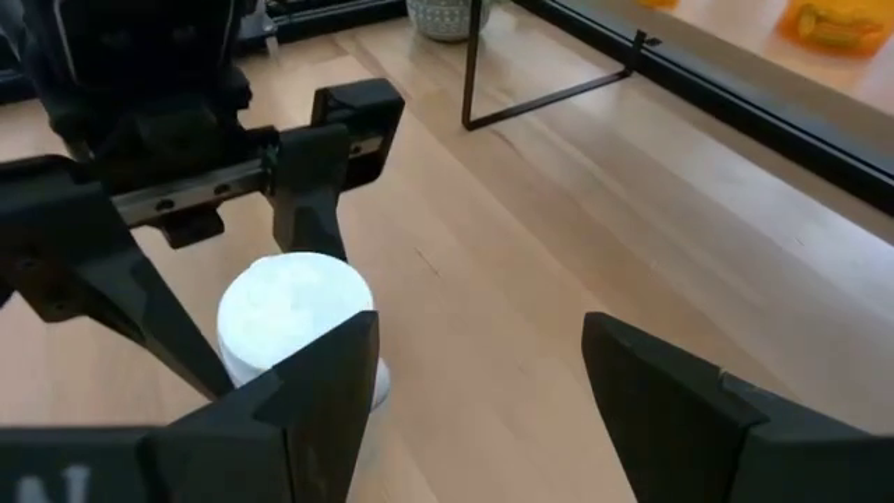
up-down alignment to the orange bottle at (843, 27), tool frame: up by 76 mm
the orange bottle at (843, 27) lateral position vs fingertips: right by 147 mm
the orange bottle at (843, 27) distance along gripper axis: 103 mm
